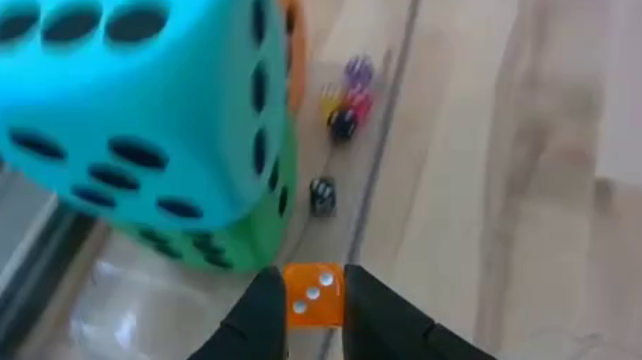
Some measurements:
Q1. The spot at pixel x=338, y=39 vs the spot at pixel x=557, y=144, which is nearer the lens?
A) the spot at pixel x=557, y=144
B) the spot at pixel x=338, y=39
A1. A)

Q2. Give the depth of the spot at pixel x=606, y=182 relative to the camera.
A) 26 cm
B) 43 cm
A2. A)

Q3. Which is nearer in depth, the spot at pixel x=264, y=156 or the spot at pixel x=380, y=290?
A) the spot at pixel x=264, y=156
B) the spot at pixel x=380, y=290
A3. B)

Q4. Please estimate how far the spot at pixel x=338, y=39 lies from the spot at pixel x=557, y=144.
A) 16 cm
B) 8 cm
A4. A)

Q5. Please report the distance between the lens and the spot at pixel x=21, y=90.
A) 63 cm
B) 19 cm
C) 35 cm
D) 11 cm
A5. D)

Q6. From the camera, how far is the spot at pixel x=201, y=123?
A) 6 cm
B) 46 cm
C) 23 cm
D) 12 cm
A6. D)

